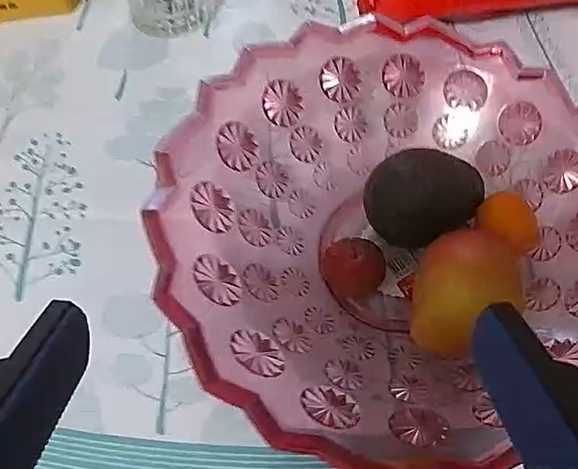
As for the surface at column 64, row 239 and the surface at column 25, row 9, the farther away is the surface at column 25, row 9.
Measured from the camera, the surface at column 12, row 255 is three hundred nine millimetres away.
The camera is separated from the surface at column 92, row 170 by three hundred forty-two millimetres.
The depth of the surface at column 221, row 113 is two hundred ninety-four millimetres.
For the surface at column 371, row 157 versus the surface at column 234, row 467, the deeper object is the surface at column 371, row 157.
